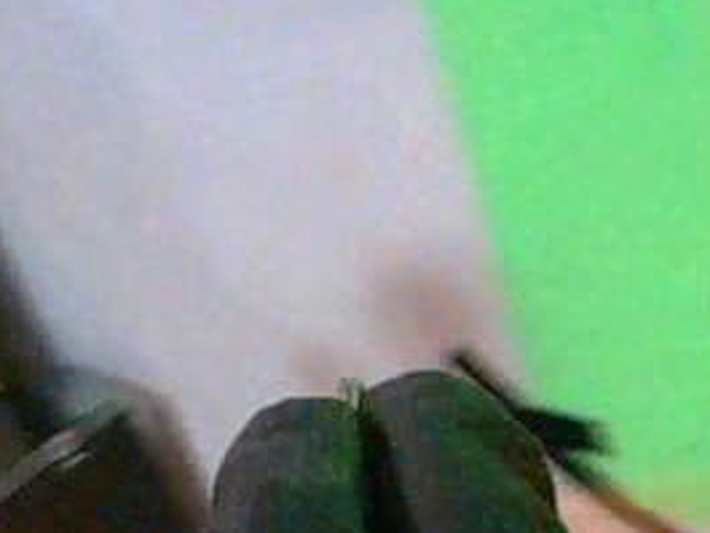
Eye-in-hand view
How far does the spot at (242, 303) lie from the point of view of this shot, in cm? 53.3
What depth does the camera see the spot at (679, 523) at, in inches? 15.3
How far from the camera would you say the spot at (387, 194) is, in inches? 16.0
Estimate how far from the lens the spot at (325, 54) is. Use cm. 39.0
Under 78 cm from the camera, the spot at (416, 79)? Yes
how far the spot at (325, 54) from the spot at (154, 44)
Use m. 0.108
